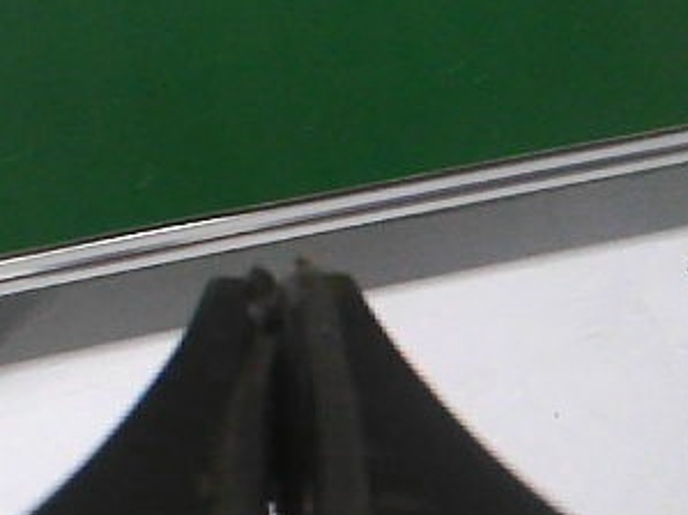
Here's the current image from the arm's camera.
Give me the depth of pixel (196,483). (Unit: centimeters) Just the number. 8.1
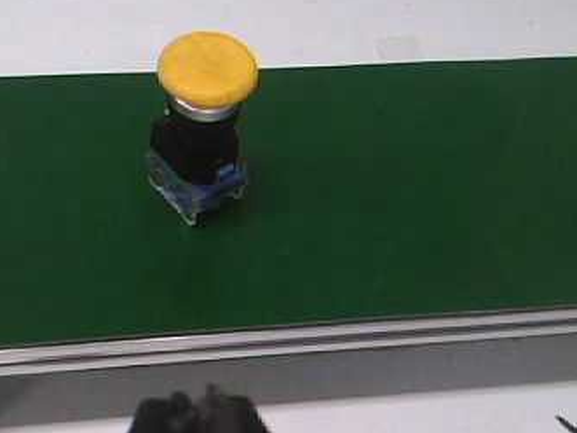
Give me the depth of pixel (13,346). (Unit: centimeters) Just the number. 31.5
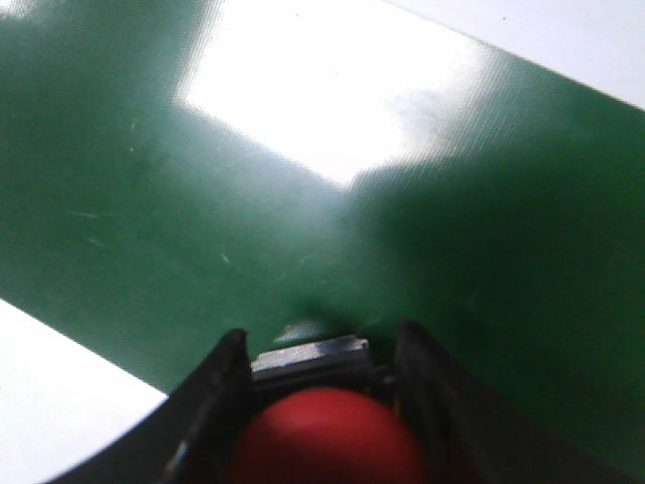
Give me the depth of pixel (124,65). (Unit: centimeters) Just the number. 17.3
